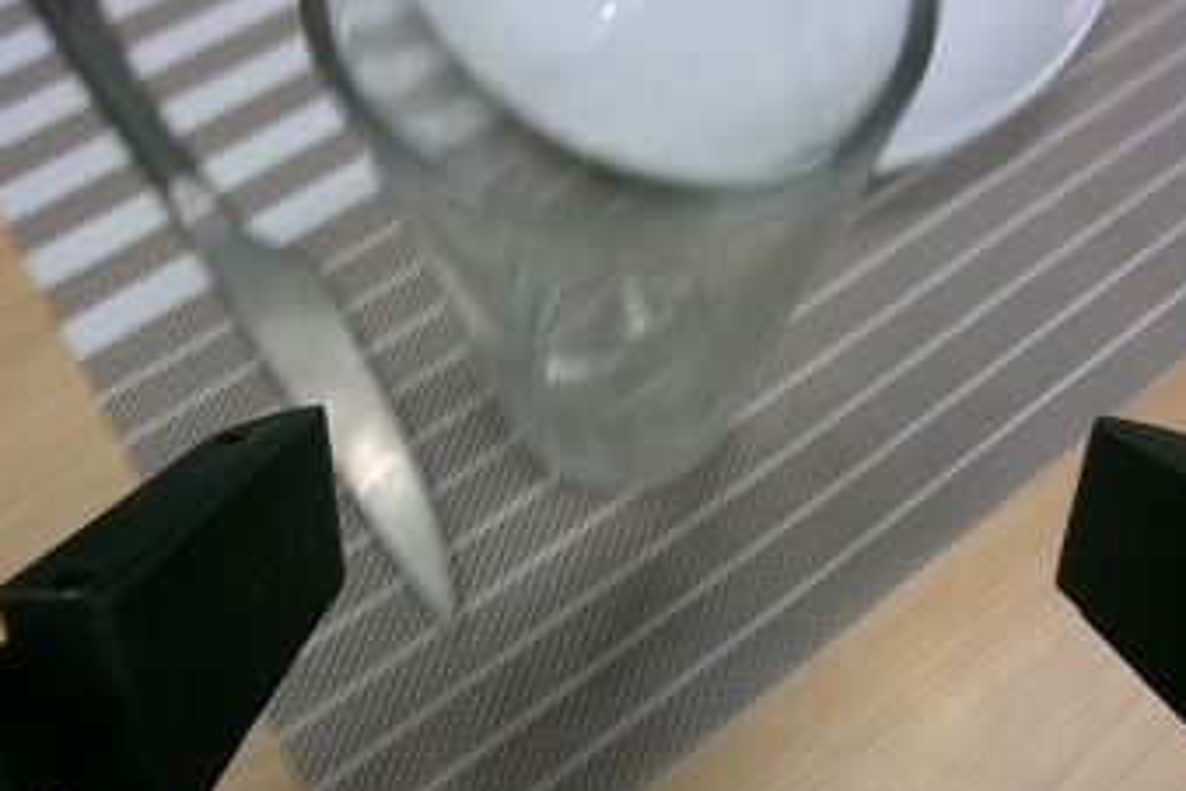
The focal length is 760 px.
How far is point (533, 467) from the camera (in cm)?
17.1
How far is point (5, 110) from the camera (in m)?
0.199
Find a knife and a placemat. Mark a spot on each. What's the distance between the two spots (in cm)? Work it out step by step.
Knife: pixel (292, 327), depth ≈ 17.8 cm
Placemat: pixel (935, 313), depth ≈ 18.2 cm
Offset in the image plane ≈ 15.3 cm
Depth offset = 18.2 - 17.8 = 0.4 cm
Total distance = √(offset in the image plane² + depth offset²) = √(15.3² + 0.4²) = 15.3 cm
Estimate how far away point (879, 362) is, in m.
0.178
